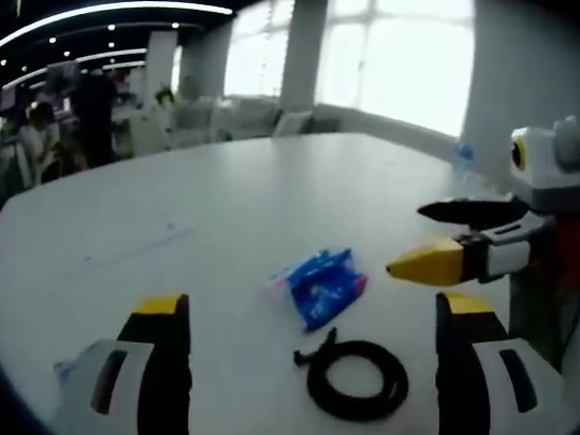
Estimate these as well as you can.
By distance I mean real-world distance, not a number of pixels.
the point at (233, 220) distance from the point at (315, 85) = 2587 mm
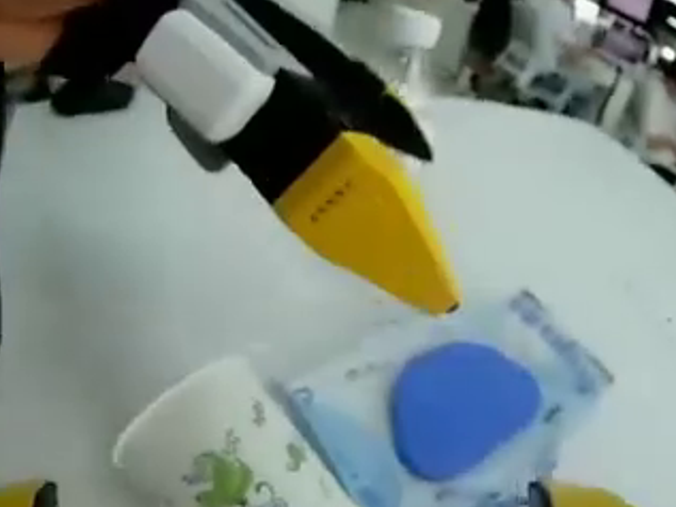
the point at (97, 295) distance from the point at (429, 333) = 209 mm
